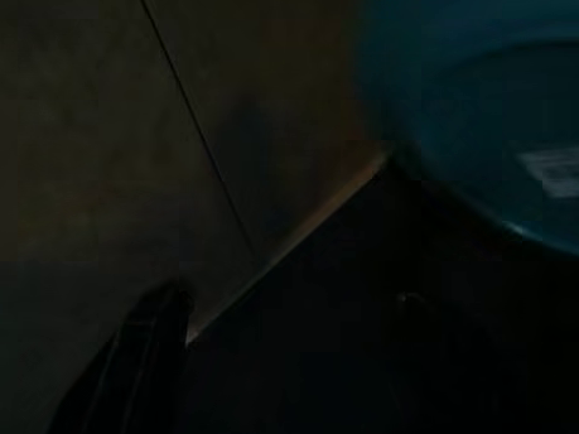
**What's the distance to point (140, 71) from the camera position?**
34.7 centimetres

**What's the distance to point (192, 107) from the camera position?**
40.7 centimetres

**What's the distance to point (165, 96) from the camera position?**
37.8 centimetres

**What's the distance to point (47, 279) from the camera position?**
39.9 centimetres

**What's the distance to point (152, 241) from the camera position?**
47.2 centimetres

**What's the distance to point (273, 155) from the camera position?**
53.7 centimetres

